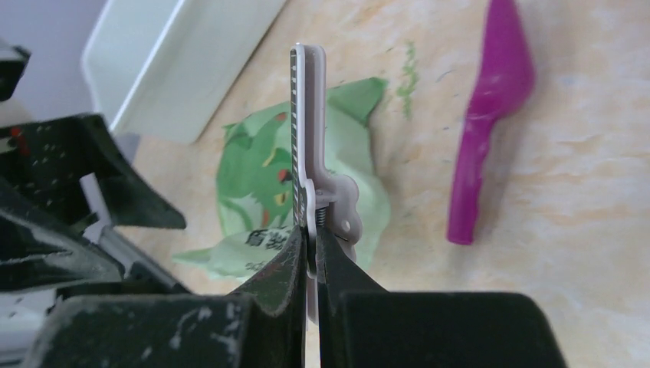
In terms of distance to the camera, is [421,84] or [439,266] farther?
[421,84]

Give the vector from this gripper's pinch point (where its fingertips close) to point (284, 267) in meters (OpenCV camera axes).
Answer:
(-0.008, 0.003, -0.054)

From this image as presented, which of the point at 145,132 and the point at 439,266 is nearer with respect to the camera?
the point at 439,266

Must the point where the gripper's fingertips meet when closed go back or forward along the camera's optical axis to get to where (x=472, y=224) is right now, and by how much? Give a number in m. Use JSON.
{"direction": "forward", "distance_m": 0.132}

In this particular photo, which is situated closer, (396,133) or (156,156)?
(396,133)

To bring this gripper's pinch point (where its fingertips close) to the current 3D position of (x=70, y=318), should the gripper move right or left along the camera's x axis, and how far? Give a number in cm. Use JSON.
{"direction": "left", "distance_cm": 2.1}

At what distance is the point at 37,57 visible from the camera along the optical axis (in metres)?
0.640

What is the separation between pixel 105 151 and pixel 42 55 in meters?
0.574

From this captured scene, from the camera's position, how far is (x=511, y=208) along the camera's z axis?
284 mm

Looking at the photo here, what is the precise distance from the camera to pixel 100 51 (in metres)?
0.652

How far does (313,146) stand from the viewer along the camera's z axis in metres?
0.142

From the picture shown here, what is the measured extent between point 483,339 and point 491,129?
318mm

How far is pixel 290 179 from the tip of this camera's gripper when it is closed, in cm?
24.8

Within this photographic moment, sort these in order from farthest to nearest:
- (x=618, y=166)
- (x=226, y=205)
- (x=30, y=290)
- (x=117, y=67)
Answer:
(x=117, y=67)
(x=226, y=205)
(x=618, y=166)
(x=30, y=290)

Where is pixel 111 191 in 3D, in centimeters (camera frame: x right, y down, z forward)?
(-18.4, 0.4, 28.3)

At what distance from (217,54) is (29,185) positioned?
13.15 inches

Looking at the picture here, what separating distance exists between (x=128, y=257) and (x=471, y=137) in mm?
687

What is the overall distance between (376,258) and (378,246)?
0.043ft

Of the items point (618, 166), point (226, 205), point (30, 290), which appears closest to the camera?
point (30, 290)

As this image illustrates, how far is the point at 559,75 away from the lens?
0.922 feet

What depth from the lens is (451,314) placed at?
33 millimetres

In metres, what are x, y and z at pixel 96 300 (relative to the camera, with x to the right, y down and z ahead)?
(-0.023, 0.012, 0.033)

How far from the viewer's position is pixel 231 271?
0.332 metres

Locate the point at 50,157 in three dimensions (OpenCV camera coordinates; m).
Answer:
(-0.210, -0.022, 0.250)

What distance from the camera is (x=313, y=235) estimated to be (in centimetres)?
13.2

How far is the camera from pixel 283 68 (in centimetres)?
50.2

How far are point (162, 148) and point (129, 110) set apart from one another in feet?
0.744
